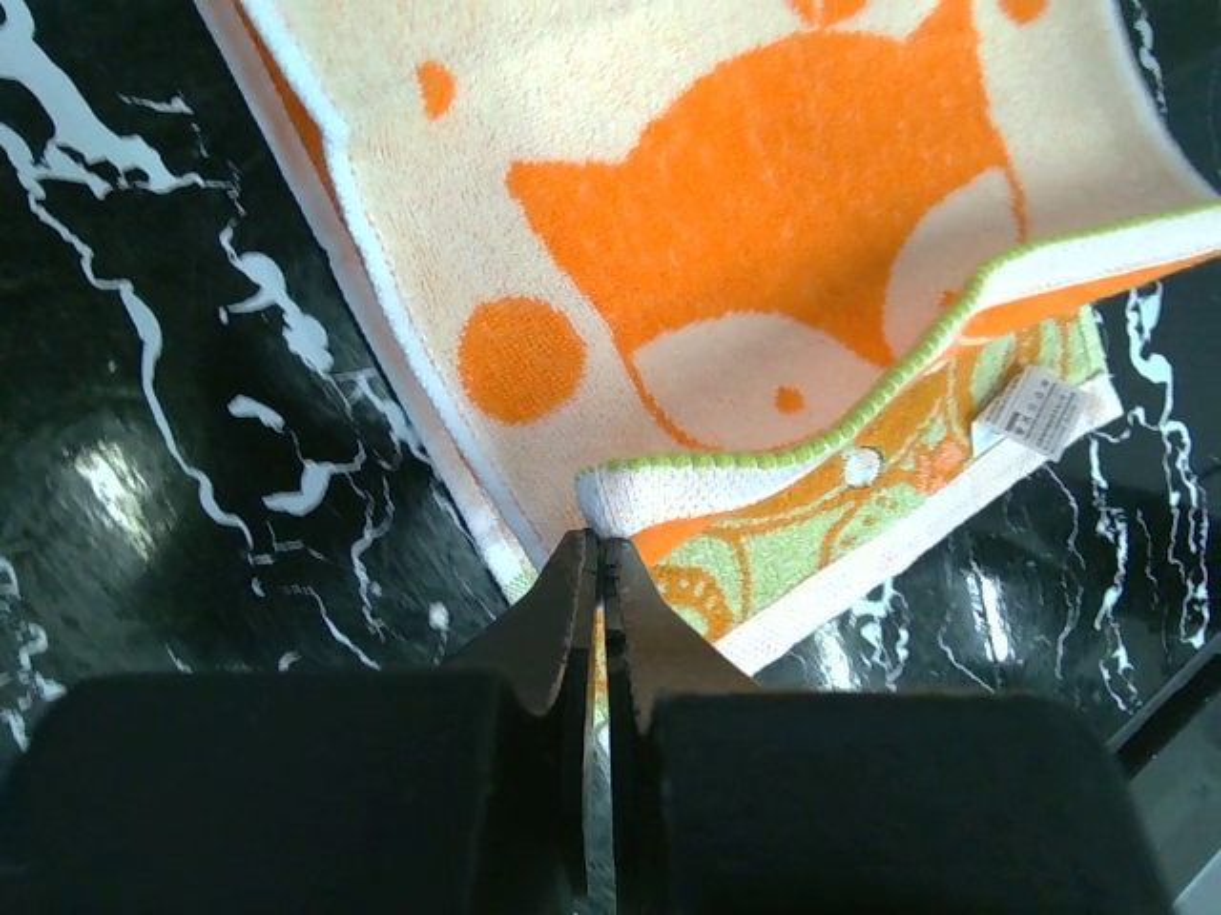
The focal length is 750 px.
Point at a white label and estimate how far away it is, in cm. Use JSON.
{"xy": [1036, 410], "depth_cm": 26.4}
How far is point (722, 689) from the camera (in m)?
0.08
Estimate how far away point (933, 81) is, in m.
0.22
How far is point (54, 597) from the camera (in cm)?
15.5
